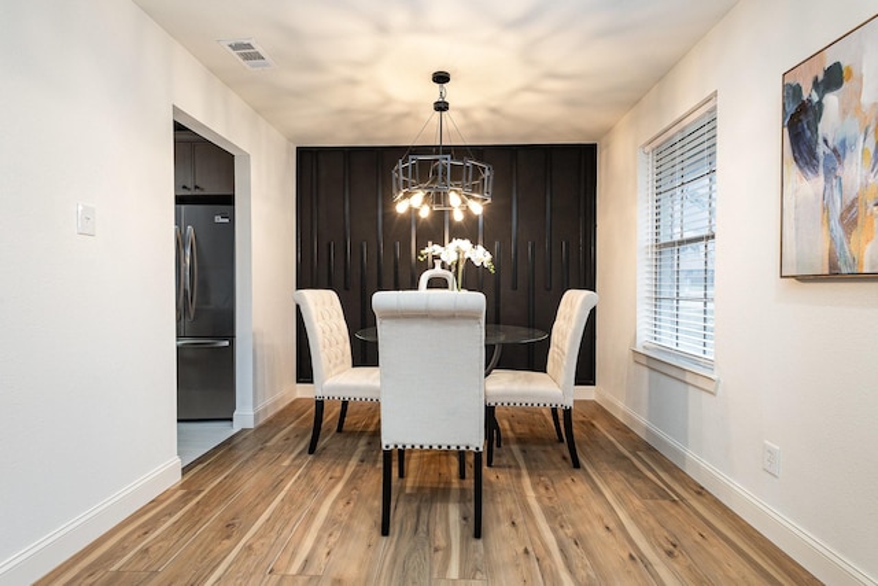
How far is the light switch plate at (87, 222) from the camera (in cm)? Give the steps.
Edges: (87, 204), (86, 236)
True span ≈ 13.1 cm
Span in the image = √((87 - 86)² + (236 - 204)²) = 32 px
Focal length ≈ 480 px
Distance = focal length · true span / span in the image = 480 · 13.1 / 32 = 196.5 cm
